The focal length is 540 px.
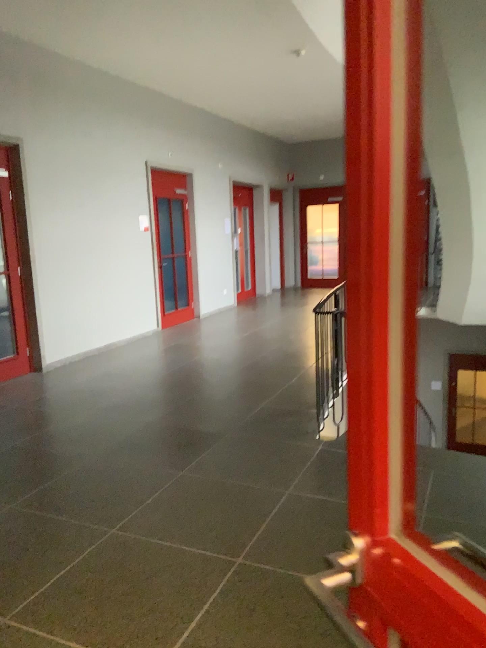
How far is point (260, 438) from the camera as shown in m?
3.80

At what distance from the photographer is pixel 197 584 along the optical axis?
2.24 m

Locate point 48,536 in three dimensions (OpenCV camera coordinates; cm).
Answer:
(-95, 108, 263)

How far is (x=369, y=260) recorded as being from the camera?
1.85 feet

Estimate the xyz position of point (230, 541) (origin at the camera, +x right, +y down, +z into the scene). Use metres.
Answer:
(-0.05, 1.06, 2.54)

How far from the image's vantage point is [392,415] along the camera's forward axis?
626 mm

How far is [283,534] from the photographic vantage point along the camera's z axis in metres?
2.58

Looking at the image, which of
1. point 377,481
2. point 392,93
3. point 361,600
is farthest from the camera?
point 361,600

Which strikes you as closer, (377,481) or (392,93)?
(392,93)

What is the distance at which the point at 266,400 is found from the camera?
467cm

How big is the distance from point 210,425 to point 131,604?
199cm

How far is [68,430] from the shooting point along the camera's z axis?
13.3 ft

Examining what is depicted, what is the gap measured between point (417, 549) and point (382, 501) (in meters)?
0.07

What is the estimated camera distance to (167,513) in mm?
2812

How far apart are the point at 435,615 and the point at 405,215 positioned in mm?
403

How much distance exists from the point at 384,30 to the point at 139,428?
3833 mm

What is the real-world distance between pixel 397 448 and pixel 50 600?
2.06 m

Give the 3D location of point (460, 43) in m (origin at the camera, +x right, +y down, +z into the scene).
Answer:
(1.57, -1.97, 3.86)

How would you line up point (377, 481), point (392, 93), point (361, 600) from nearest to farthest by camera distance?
point (392, 93), point (377, 481), point (361, 600)

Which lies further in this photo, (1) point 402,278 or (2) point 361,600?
(2) point 361,600

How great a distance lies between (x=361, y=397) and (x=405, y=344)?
0.25ft

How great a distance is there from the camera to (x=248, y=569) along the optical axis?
2.32 m
